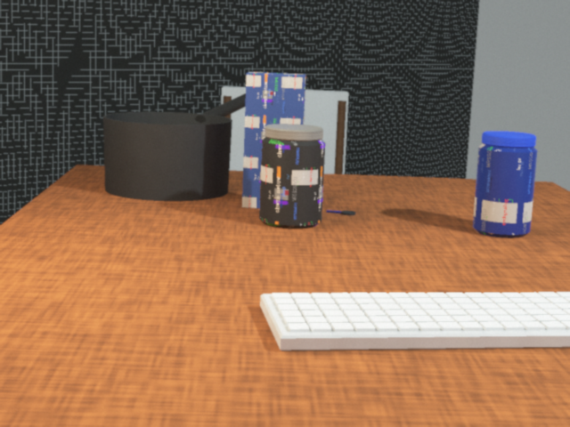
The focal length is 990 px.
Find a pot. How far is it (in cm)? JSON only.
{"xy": [169, 154], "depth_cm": 145.9}
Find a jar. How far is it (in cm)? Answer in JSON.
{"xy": [505, 184], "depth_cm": 129.1}
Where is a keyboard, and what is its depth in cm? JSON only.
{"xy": [417, 320], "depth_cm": 86.5}
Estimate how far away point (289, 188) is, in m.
1.296
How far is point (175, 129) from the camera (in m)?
1.452
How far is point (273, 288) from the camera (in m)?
1.014
